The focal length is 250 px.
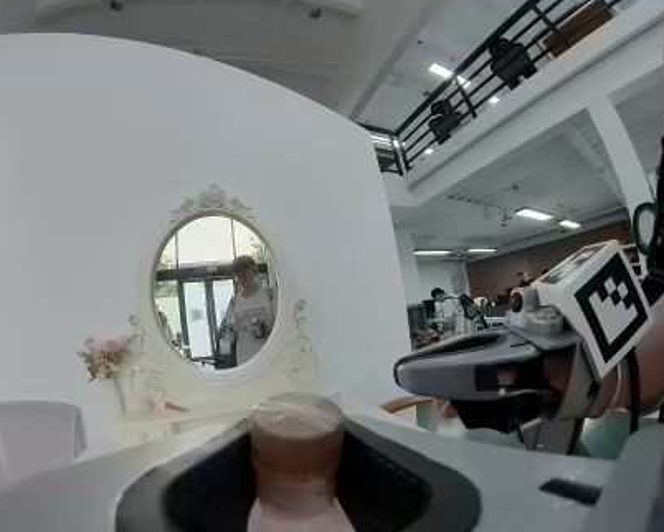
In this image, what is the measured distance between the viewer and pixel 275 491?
71mm

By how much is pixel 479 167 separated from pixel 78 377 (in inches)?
143.18

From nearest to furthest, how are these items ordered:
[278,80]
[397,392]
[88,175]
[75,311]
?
[75,311] < [88,175] < [397,392] < [278,80]

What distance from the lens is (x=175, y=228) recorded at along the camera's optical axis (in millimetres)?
785

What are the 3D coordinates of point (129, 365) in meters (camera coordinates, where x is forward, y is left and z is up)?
(0.615, 0.663, -0.322)

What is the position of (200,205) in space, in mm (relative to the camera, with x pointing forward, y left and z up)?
(821, 466, 230)

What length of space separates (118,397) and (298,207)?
3.212 ft

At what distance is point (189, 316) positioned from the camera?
76.9 cm

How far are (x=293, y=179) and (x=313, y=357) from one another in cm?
74.0

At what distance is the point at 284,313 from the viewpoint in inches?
34.80

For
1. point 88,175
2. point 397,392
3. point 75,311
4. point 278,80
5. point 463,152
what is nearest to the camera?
point 75,311

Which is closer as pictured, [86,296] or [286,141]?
[86,296]

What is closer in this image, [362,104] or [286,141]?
[286,141]

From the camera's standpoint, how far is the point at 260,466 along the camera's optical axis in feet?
0.234

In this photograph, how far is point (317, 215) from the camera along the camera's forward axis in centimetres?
105.7

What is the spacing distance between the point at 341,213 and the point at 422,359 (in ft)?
3.212

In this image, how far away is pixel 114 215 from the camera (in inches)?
27.43

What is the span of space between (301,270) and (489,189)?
3744 millimetres

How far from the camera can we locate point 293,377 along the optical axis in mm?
844

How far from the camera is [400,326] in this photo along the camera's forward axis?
1.146 m

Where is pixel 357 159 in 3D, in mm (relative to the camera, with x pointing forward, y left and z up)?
(1263, -139, 546)

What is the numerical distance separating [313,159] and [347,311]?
702 millimetres

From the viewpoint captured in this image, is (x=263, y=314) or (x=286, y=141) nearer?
(x=263, y=314)
